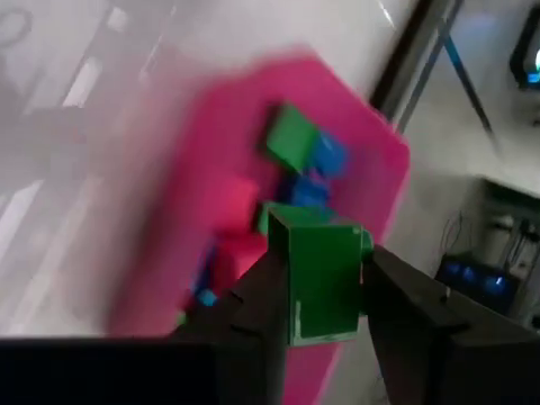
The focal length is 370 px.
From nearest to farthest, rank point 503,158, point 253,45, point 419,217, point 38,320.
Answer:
1. point 38,320
2. point 253,45
3. point 419,217
4. point 503,158

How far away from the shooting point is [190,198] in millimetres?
172

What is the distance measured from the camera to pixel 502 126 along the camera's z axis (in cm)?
255.6

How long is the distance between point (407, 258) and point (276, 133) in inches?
83.79

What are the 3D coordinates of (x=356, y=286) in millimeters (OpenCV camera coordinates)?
(22, 22, 94)

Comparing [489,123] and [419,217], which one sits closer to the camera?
[419,217]

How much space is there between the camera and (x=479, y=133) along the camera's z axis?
2.357 metres

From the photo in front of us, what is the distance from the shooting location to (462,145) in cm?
223.8

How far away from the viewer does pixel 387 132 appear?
210 millimetres

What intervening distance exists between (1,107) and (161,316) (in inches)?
4.25

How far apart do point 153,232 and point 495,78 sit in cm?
273.2

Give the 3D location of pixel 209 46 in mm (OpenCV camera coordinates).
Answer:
(-33, -85, 200)

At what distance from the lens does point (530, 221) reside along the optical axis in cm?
244.4

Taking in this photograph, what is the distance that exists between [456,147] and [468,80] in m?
0.396

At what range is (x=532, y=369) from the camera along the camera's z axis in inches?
1.55

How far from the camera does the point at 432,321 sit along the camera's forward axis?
0.062 metres

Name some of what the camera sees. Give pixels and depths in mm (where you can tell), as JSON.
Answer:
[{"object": "red bin", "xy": [221, 191]}, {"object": "green block", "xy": [318, 276], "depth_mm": 92}]

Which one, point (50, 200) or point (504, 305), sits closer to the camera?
point (50, 200)
